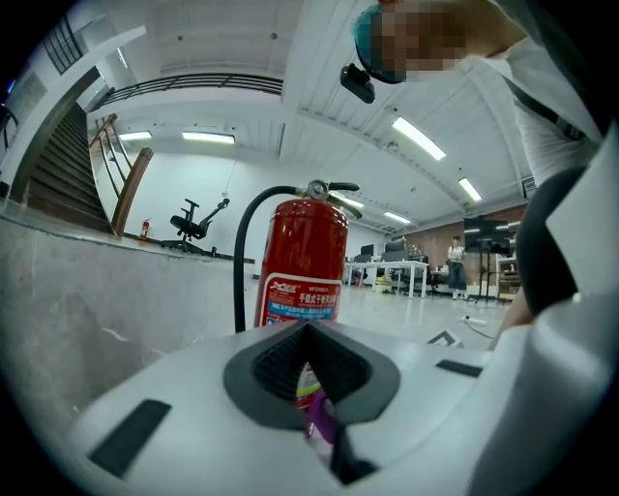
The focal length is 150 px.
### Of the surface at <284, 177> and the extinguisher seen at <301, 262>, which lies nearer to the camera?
the extinguisher seen at <301, 262>

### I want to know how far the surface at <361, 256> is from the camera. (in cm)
422.8 centimeters

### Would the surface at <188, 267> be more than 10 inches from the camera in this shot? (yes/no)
yes

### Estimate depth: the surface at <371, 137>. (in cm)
221.9 centimeters

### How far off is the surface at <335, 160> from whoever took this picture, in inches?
119.4 inches

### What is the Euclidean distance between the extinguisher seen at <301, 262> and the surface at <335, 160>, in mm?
3566 millimeters

